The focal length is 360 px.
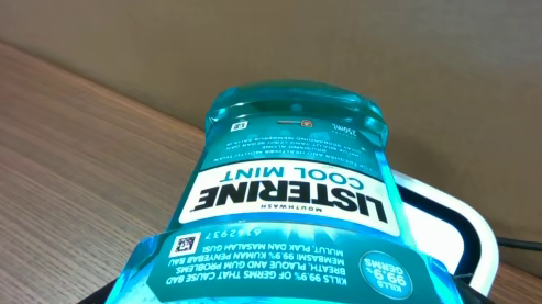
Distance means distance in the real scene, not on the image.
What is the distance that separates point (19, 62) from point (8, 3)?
0.064 meters

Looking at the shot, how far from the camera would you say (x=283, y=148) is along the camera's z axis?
9.5 cm

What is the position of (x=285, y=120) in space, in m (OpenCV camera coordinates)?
(0.004, -0.010, 0.107)

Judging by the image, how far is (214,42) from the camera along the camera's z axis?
0.870 ft

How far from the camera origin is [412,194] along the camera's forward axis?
16.3 cm

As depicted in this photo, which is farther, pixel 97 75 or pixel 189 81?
pixel 97 75

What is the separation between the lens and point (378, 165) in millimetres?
99

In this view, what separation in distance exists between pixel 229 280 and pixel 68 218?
252mm

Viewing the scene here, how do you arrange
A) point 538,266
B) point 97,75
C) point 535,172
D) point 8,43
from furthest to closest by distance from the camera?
point 8,43 > point 97,75 > point 538,266 > point 535,172

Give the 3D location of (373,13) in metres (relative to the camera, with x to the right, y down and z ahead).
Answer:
(0.054, -0.073, 0.184)

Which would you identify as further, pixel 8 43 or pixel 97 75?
pixel 8 43

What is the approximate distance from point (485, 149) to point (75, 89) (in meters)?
0.389

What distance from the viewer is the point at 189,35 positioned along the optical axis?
10.86 inches

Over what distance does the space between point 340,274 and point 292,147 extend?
41 millimetres

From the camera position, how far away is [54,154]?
12.55 inches

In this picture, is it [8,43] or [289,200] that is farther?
[8,43]

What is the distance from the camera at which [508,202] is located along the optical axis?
204mm

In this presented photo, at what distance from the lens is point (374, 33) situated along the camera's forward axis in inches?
7.51

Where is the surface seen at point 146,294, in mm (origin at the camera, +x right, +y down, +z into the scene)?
(-22, 25, 63)

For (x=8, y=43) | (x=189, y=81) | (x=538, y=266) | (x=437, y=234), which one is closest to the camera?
(x=437, y=234)

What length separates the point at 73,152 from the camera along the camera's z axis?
320 millimetres

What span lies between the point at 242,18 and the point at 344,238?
0.200 meters

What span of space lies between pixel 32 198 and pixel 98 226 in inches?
2.61
